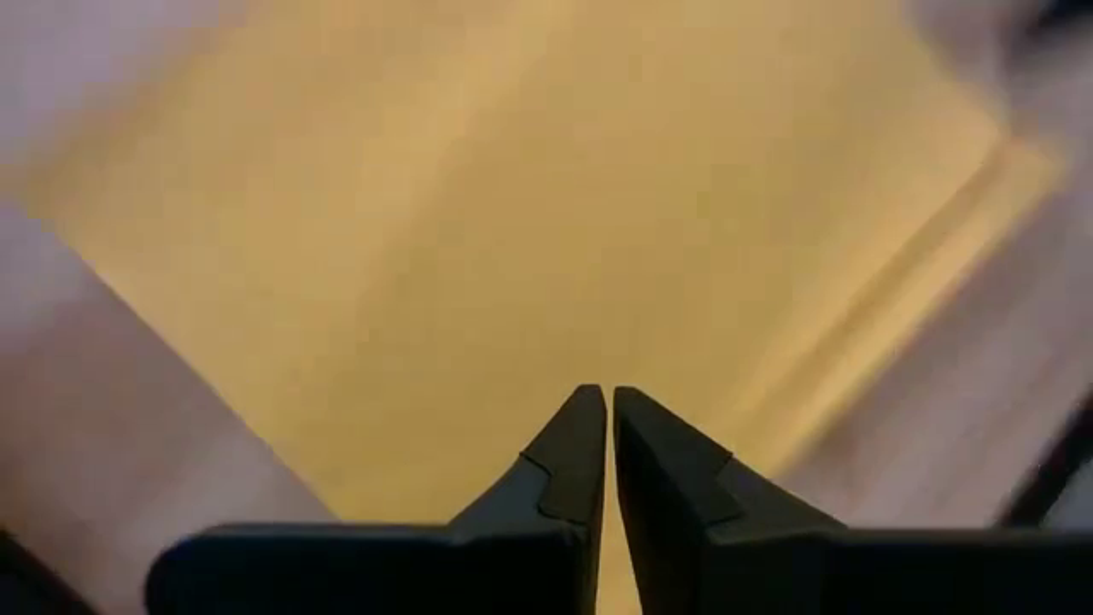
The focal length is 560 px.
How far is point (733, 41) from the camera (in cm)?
24.2
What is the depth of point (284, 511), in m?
0.20
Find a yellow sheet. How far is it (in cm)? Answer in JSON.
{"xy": [438, 210], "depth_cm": 21.6}
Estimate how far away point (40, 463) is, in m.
0.19
